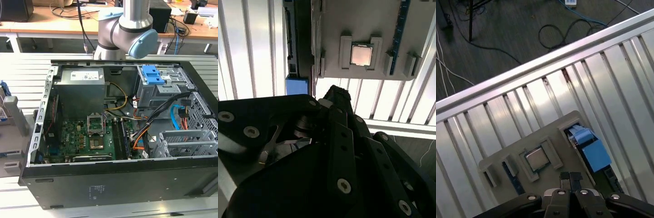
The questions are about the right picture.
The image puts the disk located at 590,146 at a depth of 17.4cm.
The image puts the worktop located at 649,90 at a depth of 32.9cm.
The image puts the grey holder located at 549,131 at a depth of 32.6cm.
